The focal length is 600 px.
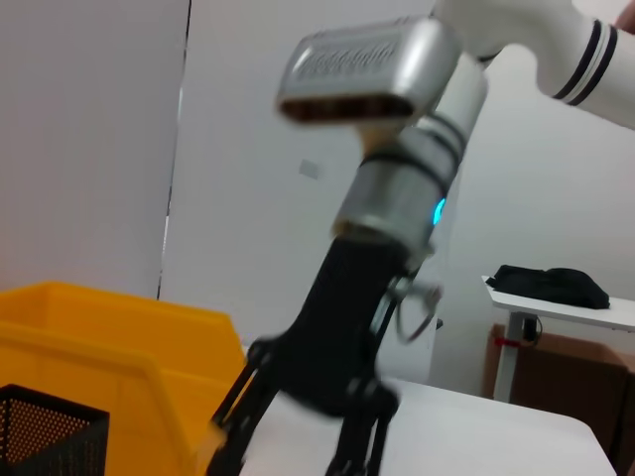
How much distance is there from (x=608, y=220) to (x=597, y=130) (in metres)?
0.379

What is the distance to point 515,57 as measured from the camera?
2.559m

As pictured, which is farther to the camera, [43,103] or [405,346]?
[405,346]

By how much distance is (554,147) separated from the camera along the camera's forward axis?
100.84 inches

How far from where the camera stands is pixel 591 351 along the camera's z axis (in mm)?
2413

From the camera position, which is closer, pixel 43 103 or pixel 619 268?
pixel 43 103

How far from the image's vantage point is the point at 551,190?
8.473ft

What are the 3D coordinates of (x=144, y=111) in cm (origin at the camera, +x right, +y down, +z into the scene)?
(-21.4, -16.7, 78.3)

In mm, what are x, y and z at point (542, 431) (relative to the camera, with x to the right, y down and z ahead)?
(267, 221, 706)

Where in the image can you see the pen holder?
[46,426]

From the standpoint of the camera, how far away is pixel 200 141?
870 mm

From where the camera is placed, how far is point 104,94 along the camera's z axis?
0.693 meters

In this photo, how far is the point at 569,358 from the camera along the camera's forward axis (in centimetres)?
229.7

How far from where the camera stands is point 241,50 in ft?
2.780

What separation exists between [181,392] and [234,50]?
19.83 inches

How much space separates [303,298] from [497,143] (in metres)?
1.985

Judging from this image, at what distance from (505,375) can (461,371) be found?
537mm

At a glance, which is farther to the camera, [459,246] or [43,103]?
[459,246]

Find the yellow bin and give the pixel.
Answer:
(89, 337)
